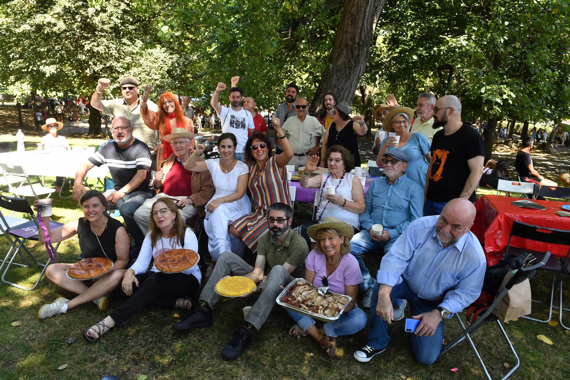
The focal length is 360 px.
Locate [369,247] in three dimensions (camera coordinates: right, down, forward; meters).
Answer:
(0.94, 0.64, 3.99)

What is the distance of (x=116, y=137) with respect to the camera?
4.71 m

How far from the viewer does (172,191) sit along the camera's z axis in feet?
16.1

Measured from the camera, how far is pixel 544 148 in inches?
818

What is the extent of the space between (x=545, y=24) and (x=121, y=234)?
329 inches

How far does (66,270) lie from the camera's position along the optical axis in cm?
381

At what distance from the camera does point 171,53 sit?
55.9 ft

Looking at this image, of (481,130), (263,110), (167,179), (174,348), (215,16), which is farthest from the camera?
(481,130)

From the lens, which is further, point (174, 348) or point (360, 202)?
point (360, 202)

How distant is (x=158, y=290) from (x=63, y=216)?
3808mm

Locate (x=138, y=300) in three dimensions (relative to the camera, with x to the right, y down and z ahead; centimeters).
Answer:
(-135, 102, 334)

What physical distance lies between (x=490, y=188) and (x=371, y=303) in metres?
8.39

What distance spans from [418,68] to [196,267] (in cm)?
1183

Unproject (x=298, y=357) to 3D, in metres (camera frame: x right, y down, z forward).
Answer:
(0.11, 1.44, 3.11)

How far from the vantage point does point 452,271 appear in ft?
9.37

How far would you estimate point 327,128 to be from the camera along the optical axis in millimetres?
6602

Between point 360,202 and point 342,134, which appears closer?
point 360,202

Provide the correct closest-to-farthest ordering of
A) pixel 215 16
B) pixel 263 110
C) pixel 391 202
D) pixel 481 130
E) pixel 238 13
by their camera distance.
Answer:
pixel 391 202 → pixel 215 16 → pixel 238 13 → pixel 263 110 → pixel 481 130

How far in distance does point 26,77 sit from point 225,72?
12826 millimetres

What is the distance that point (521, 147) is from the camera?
7922 millimetres

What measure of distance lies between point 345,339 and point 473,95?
8124 mm

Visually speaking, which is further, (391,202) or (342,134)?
(342,134)

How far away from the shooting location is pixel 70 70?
15703 millimetres
